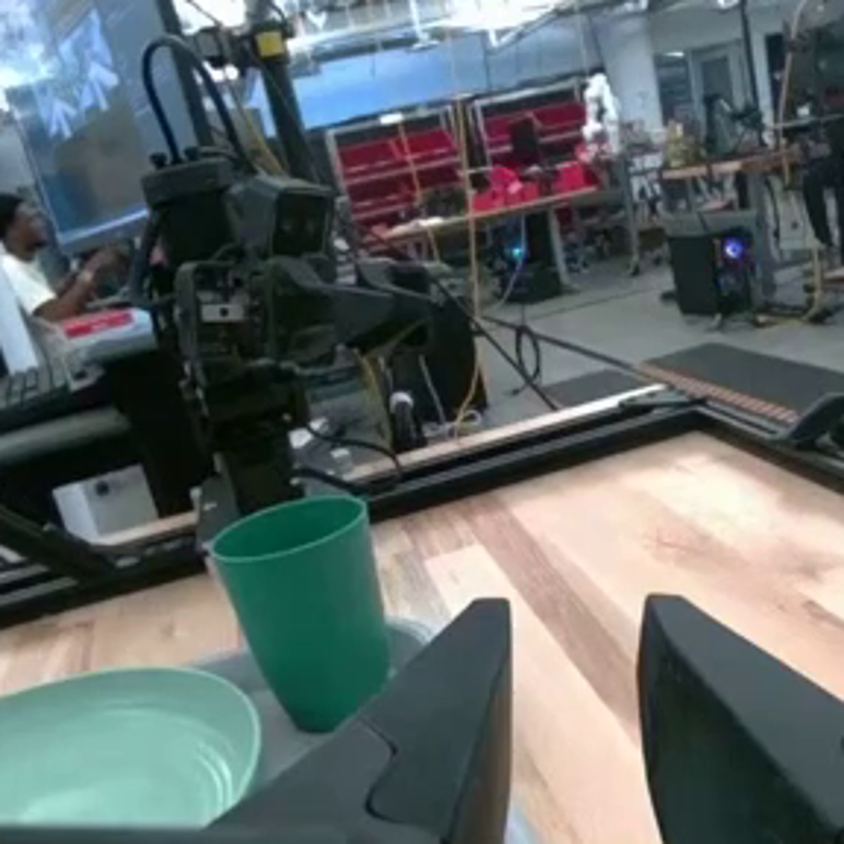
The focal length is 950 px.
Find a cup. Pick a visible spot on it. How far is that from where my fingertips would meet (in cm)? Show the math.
Where the fingertips would meet: pixel (577, 638), depth ≈ 10.9 cm
Cup: pixel (297, 605), depth ≈ 45.7 cm
Forward = object depth - fingertip depth = 45.7 - 10.9 = 34.8 cm
Right of the fingertips ≈ -10.1 cm
Down from the fingertips ≈ 4.3 cm
Distance = √(forward² + right² + down²) = √(34.8² + (-10.1)² + 4.3²) = 36.5 cm
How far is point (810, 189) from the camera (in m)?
5.599
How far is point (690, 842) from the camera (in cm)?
8.7
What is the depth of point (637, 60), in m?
5.771
